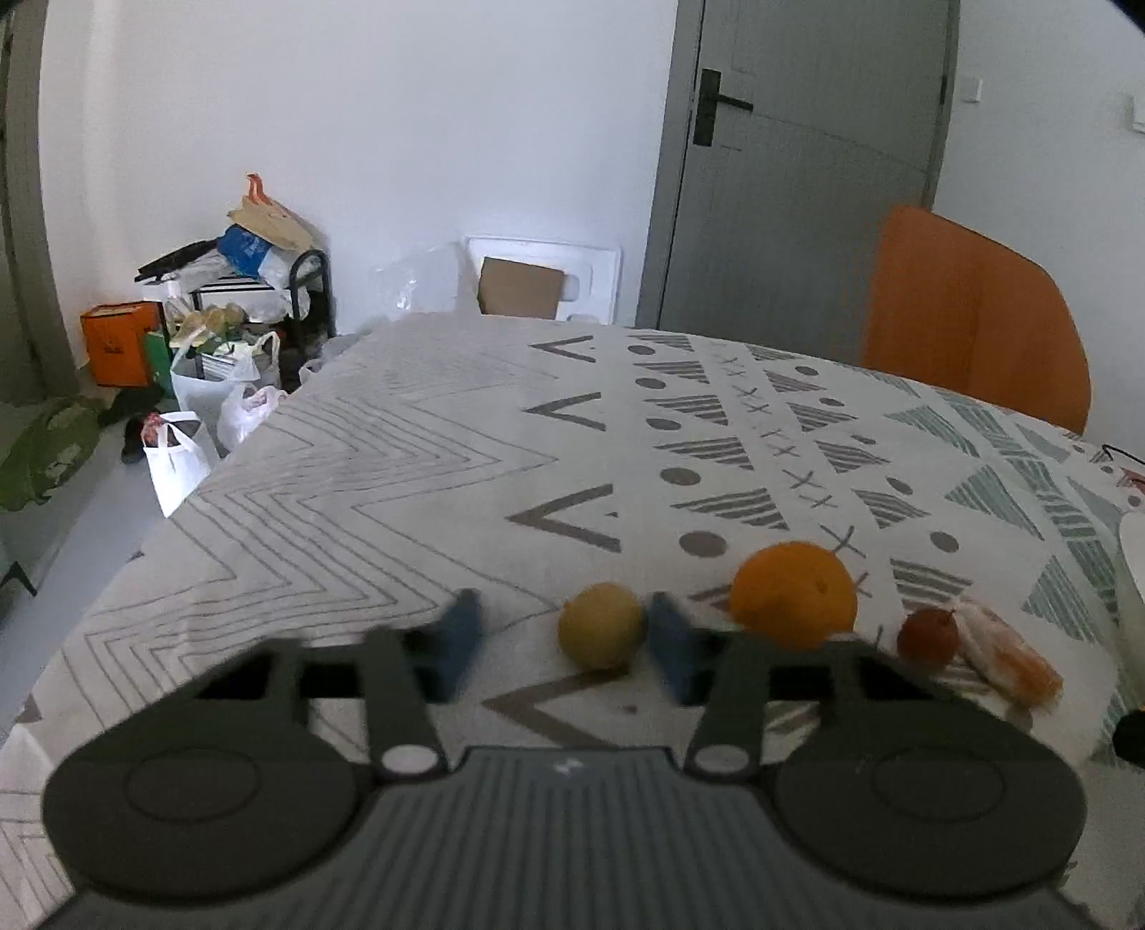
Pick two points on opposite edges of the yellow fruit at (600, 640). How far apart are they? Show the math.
Physical size ≈ 2.7 cm
Endpoints: (600, 583), (600, 672)
Apparent size = 672 - 583 = 89 px
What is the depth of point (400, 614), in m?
0.16
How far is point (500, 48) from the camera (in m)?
1.11
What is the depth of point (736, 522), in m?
0.21
